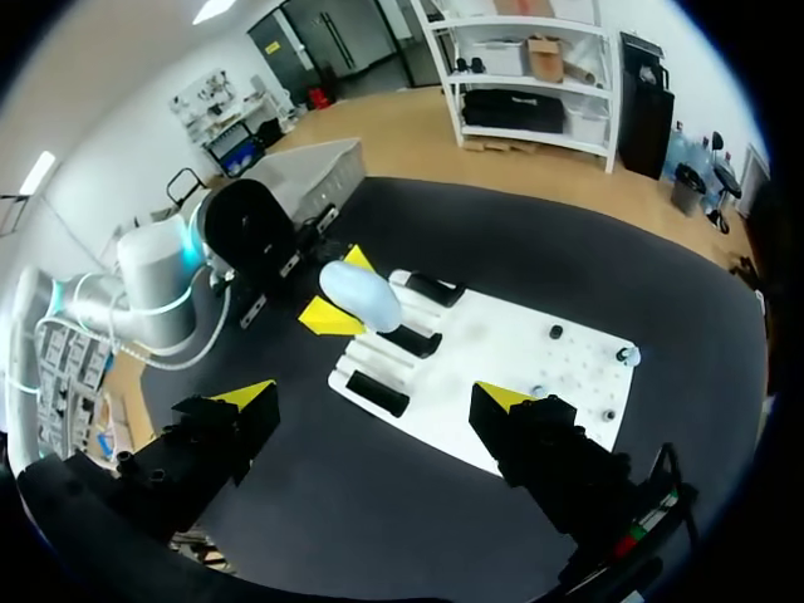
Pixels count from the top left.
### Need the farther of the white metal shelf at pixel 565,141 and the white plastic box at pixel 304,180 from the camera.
the white metal shelf

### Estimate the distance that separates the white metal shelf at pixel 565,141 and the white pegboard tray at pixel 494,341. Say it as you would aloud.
seventy inches

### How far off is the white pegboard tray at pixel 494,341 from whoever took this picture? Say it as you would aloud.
nine inches

